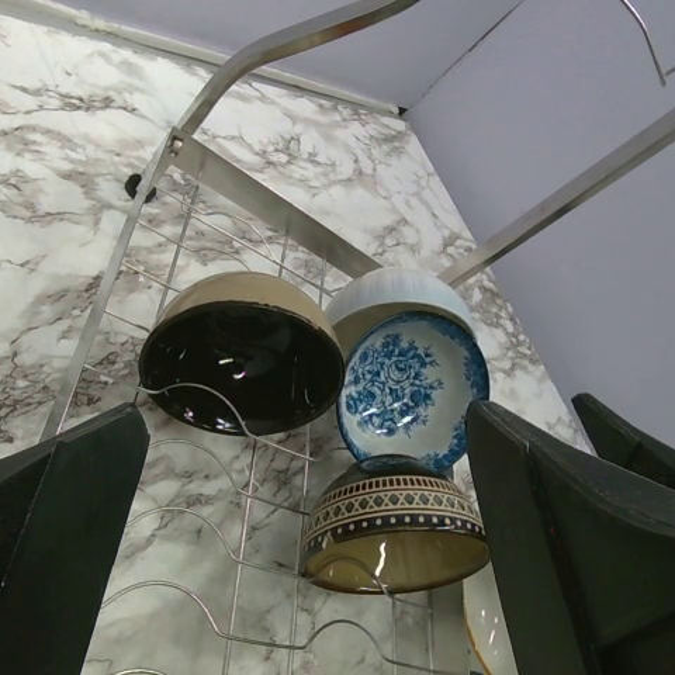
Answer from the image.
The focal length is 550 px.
Estimate the left/right move needed to align the gripper with the dark patterned bowl at <390, 521>.
Answer:
right: 38mm
whats the distance gripper tips -> the white bowl at <387, 291>
Answer:
226mm
Along the approach direction, how far is the dark patterned bowl at <390, 521> past the fingertips?
Answer:
33mm
